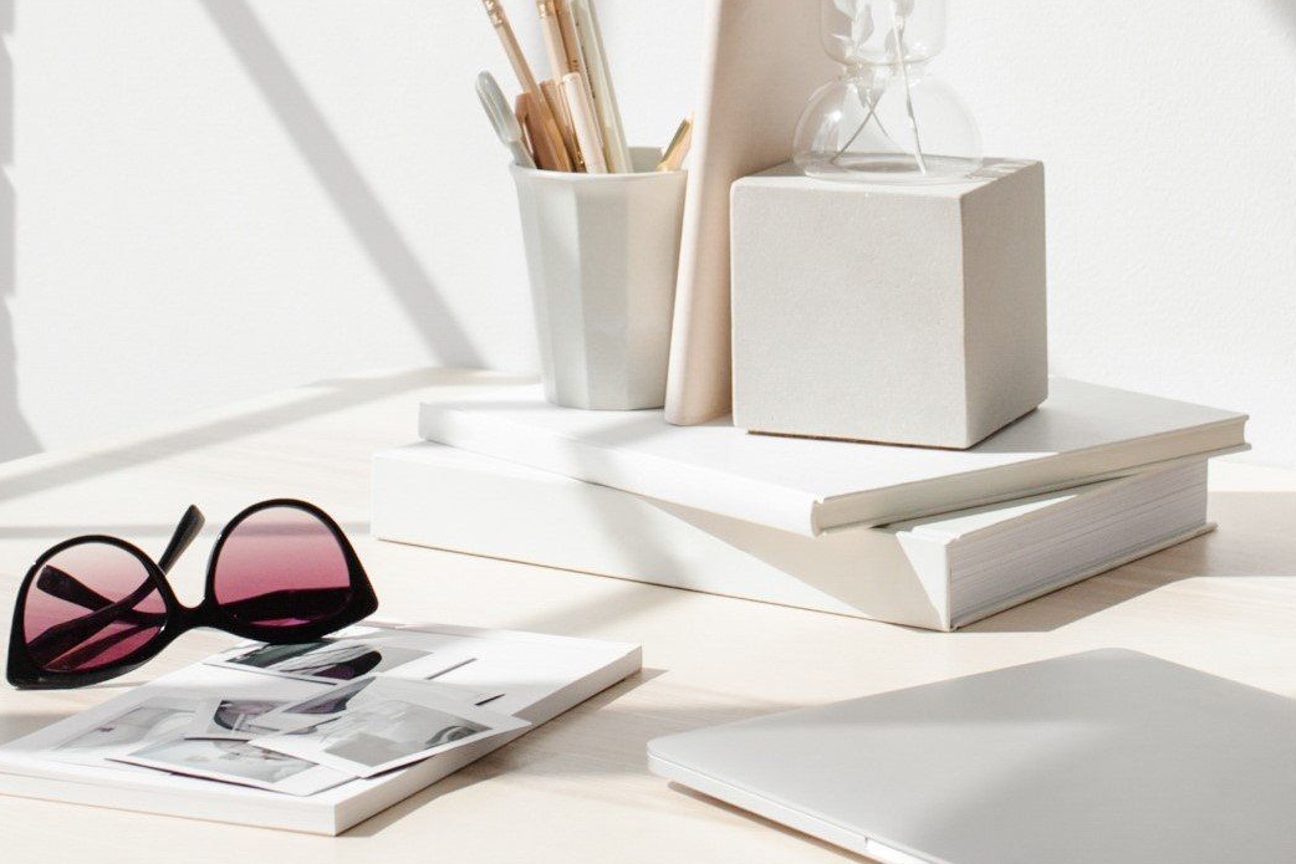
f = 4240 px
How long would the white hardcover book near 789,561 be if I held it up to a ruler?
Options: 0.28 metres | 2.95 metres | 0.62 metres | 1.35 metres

0.28 metres

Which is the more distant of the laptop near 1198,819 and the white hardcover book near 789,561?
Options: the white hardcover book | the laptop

the white hardcover book

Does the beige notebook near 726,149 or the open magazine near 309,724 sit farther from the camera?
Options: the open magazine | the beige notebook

the beige notebook

